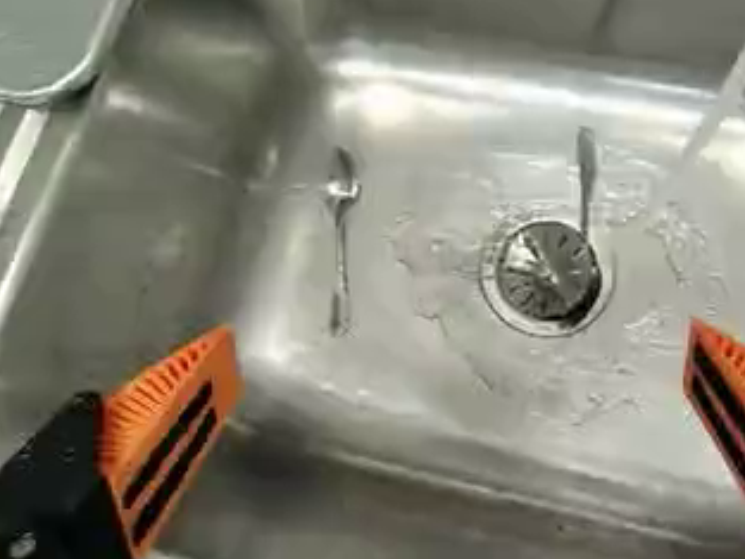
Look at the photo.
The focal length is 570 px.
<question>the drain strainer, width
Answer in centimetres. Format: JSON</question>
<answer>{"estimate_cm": 10.2}</answer>
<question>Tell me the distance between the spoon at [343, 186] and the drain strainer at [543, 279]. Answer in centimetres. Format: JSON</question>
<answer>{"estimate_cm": 19.1}</answer>
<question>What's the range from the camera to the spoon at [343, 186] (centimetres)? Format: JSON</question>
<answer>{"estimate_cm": 49.8}</answer>
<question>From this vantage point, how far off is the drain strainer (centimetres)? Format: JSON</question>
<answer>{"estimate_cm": 48.2}</answer>
